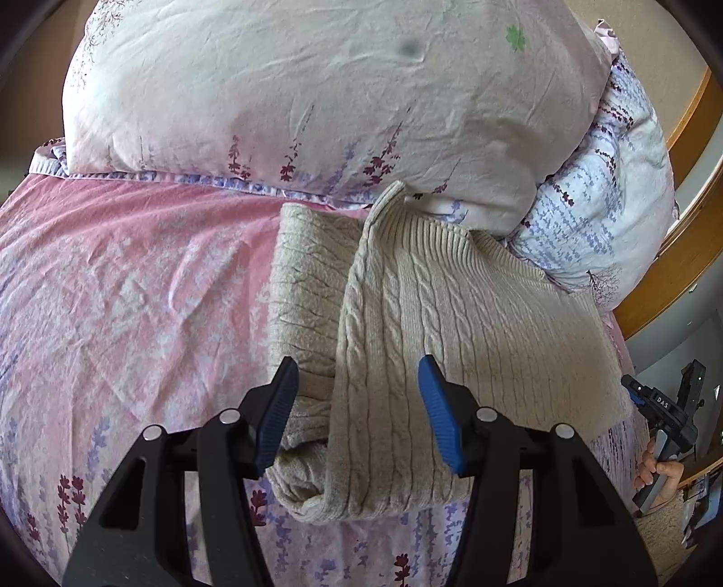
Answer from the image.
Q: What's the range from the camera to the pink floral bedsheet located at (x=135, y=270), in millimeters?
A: Around 130 millimeters
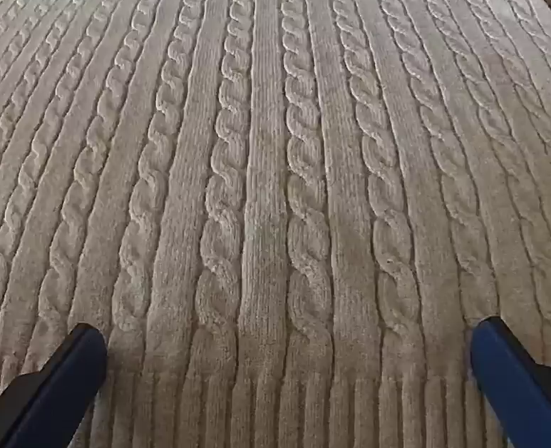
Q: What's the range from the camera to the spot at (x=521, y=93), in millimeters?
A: Around 157 millimeters
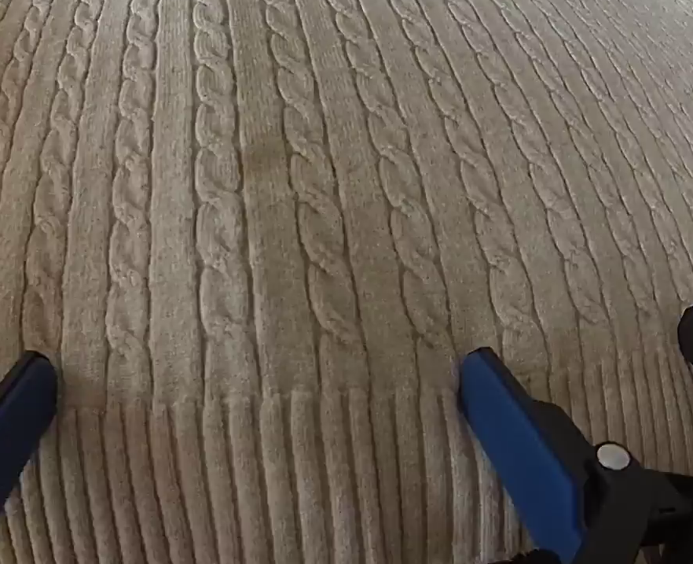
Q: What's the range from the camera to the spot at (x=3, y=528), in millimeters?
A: Around 82 millimeters
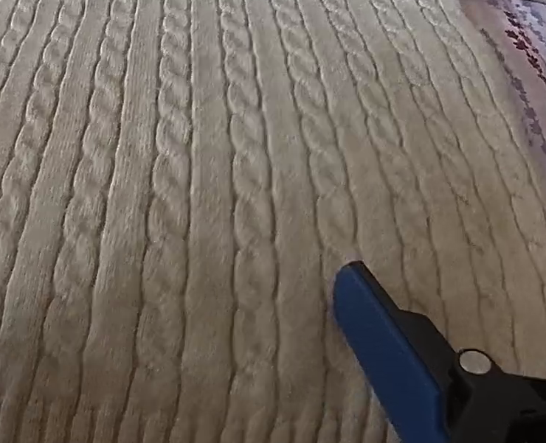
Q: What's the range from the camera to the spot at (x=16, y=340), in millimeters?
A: Around 101 millimeters
